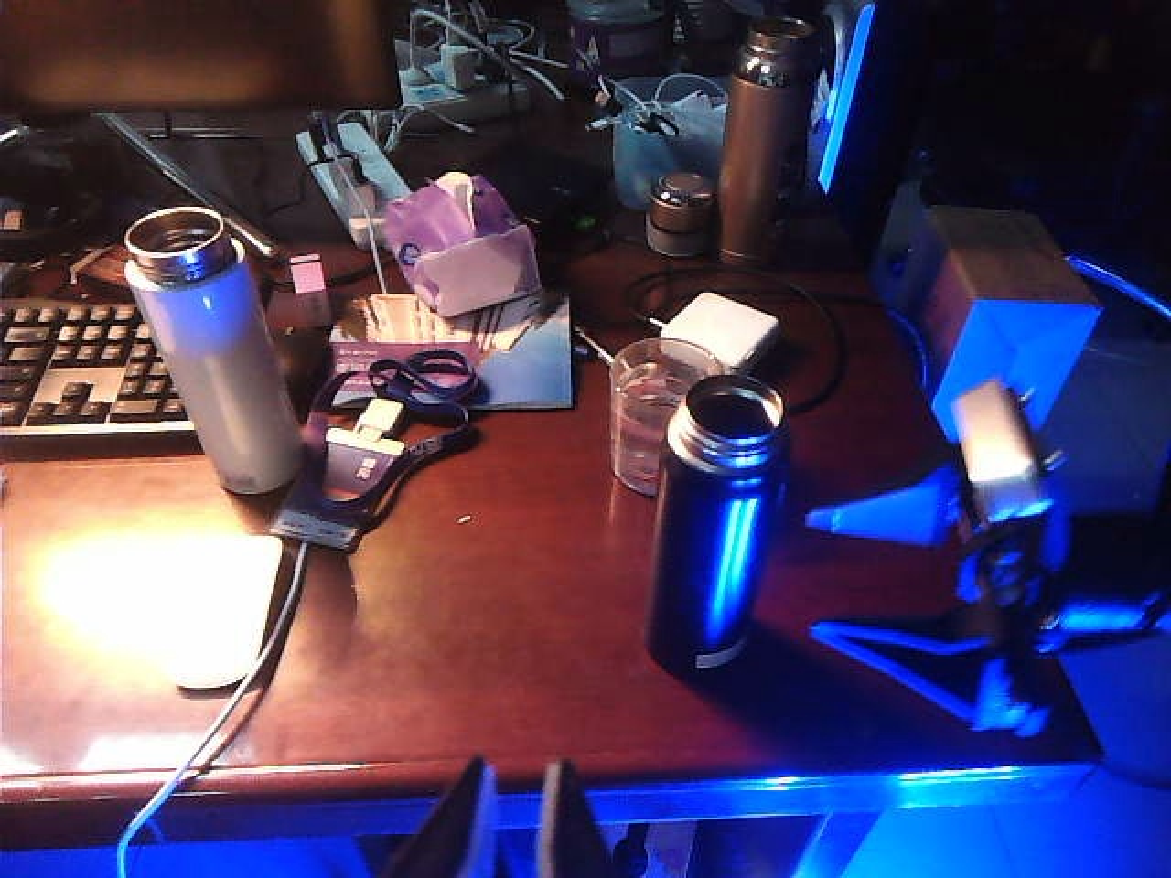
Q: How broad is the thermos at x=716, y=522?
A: Just about 6.0 centimetres.
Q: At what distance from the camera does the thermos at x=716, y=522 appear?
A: Estimated at 40.9 centimetres.
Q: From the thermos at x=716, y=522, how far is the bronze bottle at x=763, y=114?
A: It's about 47.4 centimetres.
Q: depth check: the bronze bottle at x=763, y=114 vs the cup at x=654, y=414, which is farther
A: That would be the bronze bottle.
